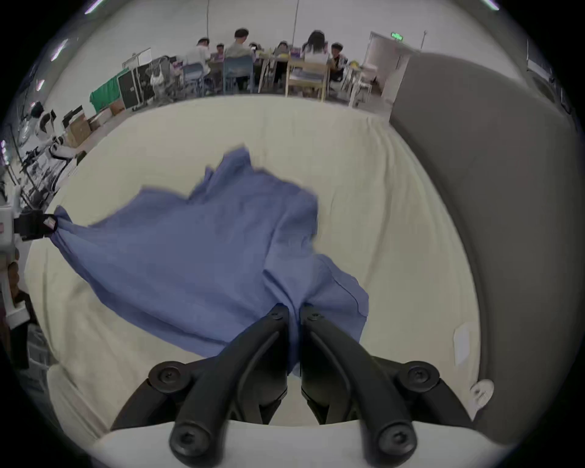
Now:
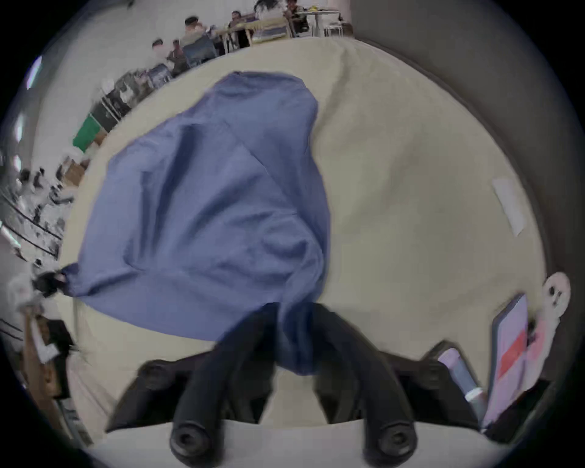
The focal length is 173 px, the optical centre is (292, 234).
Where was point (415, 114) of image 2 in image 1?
[426, 270]
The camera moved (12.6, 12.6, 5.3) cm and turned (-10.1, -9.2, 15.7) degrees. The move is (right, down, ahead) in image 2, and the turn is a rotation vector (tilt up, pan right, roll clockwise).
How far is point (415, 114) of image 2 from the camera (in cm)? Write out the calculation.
In image 1: (426, 270)
Lens distortion: too large to triangulate
Depth ≈ 17.2 cm
